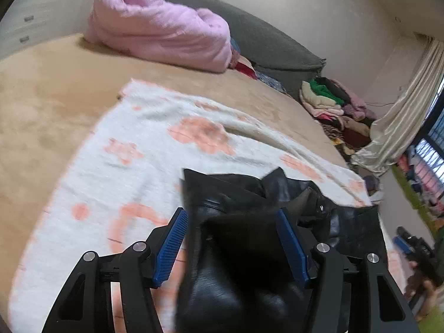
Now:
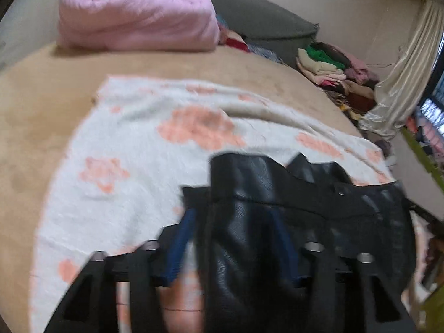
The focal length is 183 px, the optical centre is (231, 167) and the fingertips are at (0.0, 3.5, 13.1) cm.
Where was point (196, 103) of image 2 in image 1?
[201, 115]
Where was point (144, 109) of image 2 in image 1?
[160, 112]
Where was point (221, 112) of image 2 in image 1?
[220, 126]
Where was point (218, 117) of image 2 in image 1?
[217, 130]
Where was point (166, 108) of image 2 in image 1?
[177, 115]
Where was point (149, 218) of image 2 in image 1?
[155, 188]
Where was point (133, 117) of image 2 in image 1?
[150, 116]
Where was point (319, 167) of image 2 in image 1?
[295, 183]
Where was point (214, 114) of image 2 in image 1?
[214, 126]
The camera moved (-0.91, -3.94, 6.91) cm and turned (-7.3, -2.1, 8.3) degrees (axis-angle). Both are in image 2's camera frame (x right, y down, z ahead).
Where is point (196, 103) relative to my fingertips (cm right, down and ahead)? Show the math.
Same point in image 1: (201, 115)
Lens distortion: small
With the camera's turn undone = (201, 115) rotated by (7.3, 2.1, -8.3) degrees = (197, 94)
Shift in y = 94 − 103 = -9 px, too small to triangulate
Depth ≈ 30.4 cm
Right of the camera ≈ -6.1 cm
Down from the camera ≈ -11.3 cm
From the fingertips = (right, down, depth) − fingertips = (-6.1, -11.3, 30.4) − (0.0, 3.5, 13.1) = (-6.1, -14.8, 17.3) cm
Between the fingers? no
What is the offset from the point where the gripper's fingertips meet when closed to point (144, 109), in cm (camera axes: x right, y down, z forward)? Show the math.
Same point in image 1: (160, 112)
Lens distortion: too large to triangulate
Depth ≈ 26.7 cm
Right of the camera ≈ -14.3 cm
Down from the camera ≈ -9.6 cm
From the fingertips = (right, down, depth) − fingertips = (-14.3, -9.6, 26.7) − (0.0, 3.5, 13.1) = (-14.3, -13.1, 13.6) cm
Between the fingers? no
